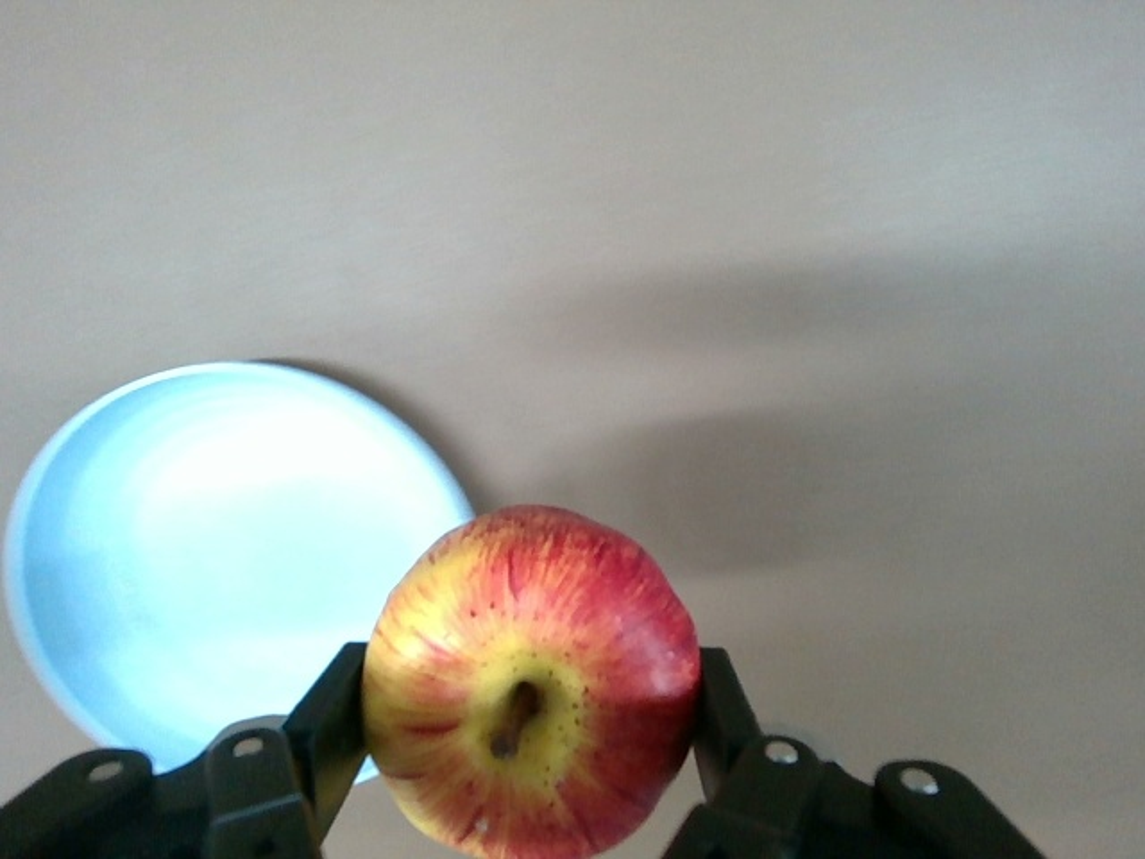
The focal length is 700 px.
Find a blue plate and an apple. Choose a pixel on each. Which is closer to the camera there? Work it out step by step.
Blue plate: pixel (217, 527), depth ≈ 30.5 cm
Apple: pixel (530, 679), depth ≈ 12.9 cm
Depths: 12.9 < 30.5
Closer to the camera: apple
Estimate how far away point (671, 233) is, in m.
0.287
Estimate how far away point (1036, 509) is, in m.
0.314
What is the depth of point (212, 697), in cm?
32.0
